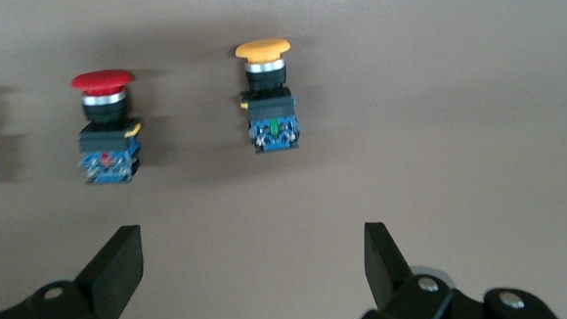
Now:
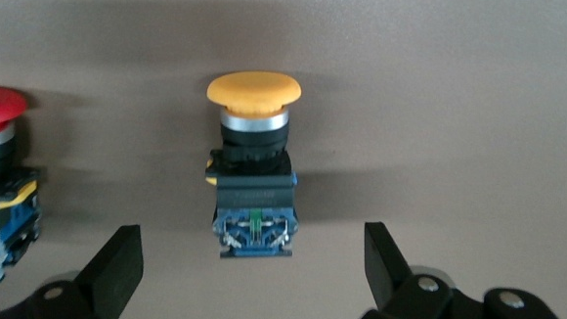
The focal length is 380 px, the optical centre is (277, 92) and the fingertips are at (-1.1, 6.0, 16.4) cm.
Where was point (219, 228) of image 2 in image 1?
[253, 134]
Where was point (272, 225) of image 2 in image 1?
[284, 129]
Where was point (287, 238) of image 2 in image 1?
[294, 137]
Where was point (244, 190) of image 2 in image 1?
[265, 108]
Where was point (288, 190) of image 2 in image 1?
[291, 105]
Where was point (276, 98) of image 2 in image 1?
[275, 49]
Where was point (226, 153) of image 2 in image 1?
[251, 87]
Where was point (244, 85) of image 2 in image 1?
[256, 45]
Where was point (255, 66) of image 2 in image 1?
[261, 36]
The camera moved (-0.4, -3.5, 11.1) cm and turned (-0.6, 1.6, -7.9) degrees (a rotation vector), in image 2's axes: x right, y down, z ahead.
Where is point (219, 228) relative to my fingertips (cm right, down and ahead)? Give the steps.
Match in image 1: (253, 134)
Lens distortion: small
With the camera's turn undone = (253, 134) rotated by (0.6, -1.6, 7.9) degrees = (237, 126)
Parallax in y = 126 - 228 = -102 px
Pixels from centre = 126 - 92 = 34 px
Depth = (focal length × move down - pixels from centre × move ahead) / parallax = (380 × (-3.5) - 34 × 11.1) / (-102) = (-1330 - 377.4) / (-102) = -1707.4 / (-102) = 16.7 cm
Right of the camera = (x - centre x) × depth / focal length = (219 - 277) × 16.7 / 380 = -2.5 cm
Down from the camera = (y - centre y) × depth / focal length = (228 - 92) × 16.7 / 380 = 6.0 cm
From the fingertips = (right, down, depth) - fingertips = (-2.5, 6.0, 16.7) - (-1.1, 6.0, 16.4) = (-1.4, 0.0, 0.3) cm
Between the fingers? yes
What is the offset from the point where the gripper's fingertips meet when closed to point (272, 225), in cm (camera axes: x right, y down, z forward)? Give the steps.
Match in image 1: (284, 129)
Lens distortion: small
With the camera's turn undone = (284, 129) rotated by (0.6, -1.6, 7.9) degrees = (269, 125)
Parallax in y = 125 - 225 = -100 px
Pixels from centre = 125 - 92 = 33 px
Depth = (focal length × move down - pixels from centre × move ahead) / parallax = (380 × (-3.5) - 33 × 11.1) / (-100) = (-1330 - 366.3) / (-100) = -1696.3 / (-100) = 17.0 cm
Right of the camera = (x - centre x) × depth / focal length = (272 - 277) × 17.0 / 380 = -0.2 cm
Down from the camera = (y - centre y) × depth / focal length = (225 - 92) × 17.0 / 380 = 6.0 cm
From the fingertips = (right, down, depth) - fingertips = (-0.2, 6.0, 17.0) - (-1.1, 6.0, 16.4) = (0.9, 0.0, 0.6) cm
Between the fingers? maybe
